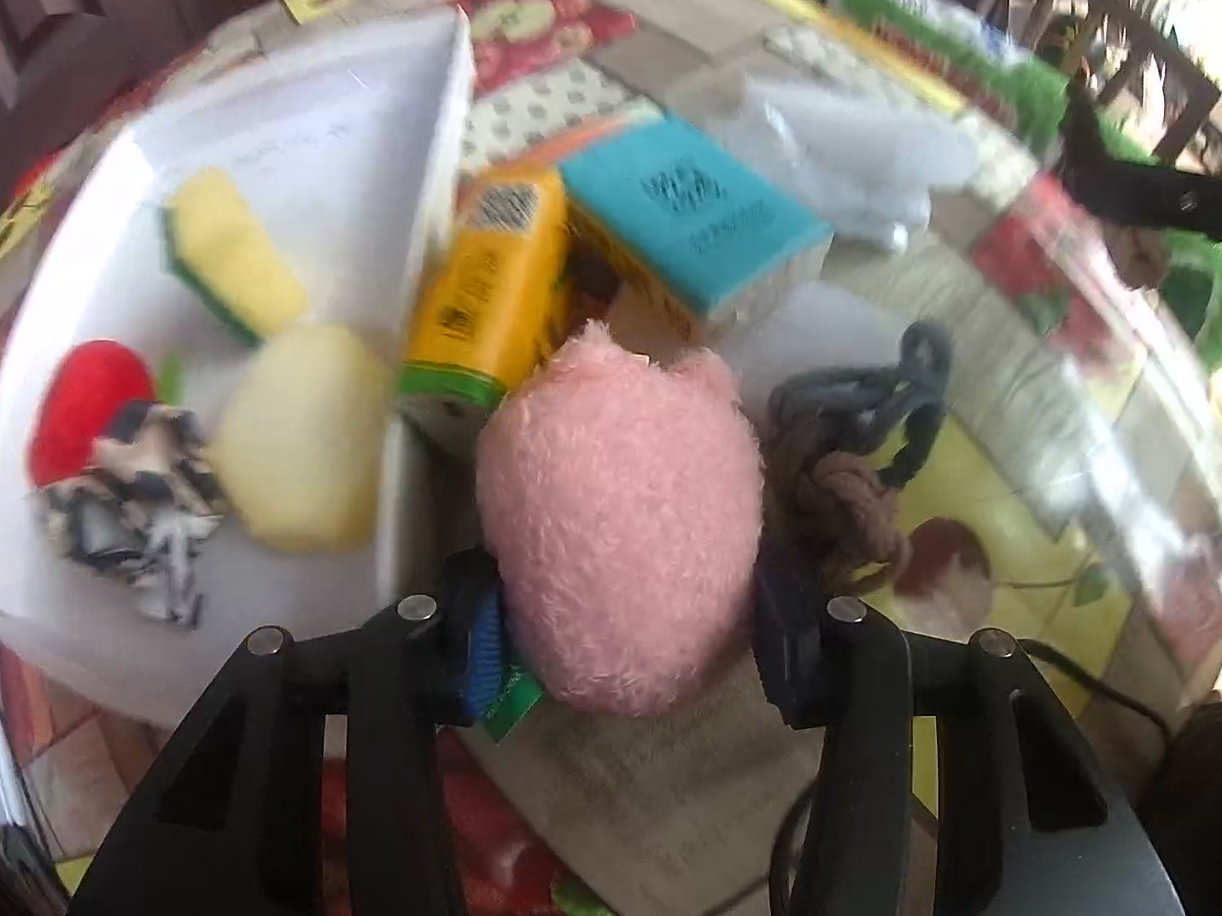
The teal-topped box @ x=695, y=213 is how far from the camera? Answer: 5.2 in.
Would you mind estimating how wide the pink plush toy @ x=618, y=521 is? Answer: 2.0 in
What's nearer the camera in this picture, the white box @ x=311, y=111 or the yellow-green sponge @ x=230, y=252? Answer: Should be the yellow-green sponge.
Compare the depth of the pink plush toy @ x=618, y=521 and the orange carton @ x=490, y=282. Which is farther? Answer: I think the orange carton.
What depth would a depth sensor at the camera report for the pale yellow sponge @ x=302, y=440? Answer: That's 4.8 in.
